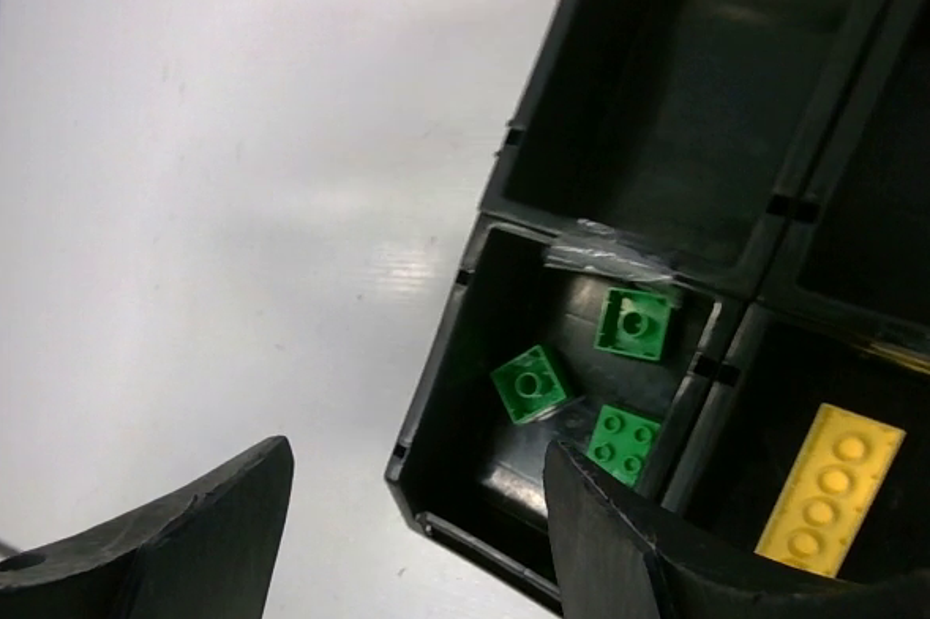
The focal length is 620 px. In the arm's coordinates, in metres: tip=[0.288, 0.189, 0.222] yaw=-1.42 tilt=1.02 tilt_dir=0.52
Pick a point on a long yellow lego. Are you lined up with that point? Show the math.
Long yellow lego: at (847, 453)
Where the gripper would land if lowered straight down: (622, 427)
Error right in the picture ≈ 0.097 m
Error up in the picture ≈ -0.010 m
Picture right, in the arm's axes = (cos(yaw), sin(yaw)) = (cos(-1.42), sin(-1.42)) = (0.150, -0.989)
Picture up, in the arm's axes = (-sin(yaw), cos(yaw)) = (0.989, 0.150)
Move = error right * picture right + error up * picture up = 0.097 * (0.150, -0.989) + (-0.010) * (0.989, 0.150) = (0.005, -0.097) m
Target = tip + move = (0.288, 0.189) + (0.005, -0.097) = (0.293, 0.092) m
Distance to move = sqrt(0.005^2 + (-0.097)^2) = 0.097 m
Lined up (within 0.02 m)? 0.097 >= 0.02, so no
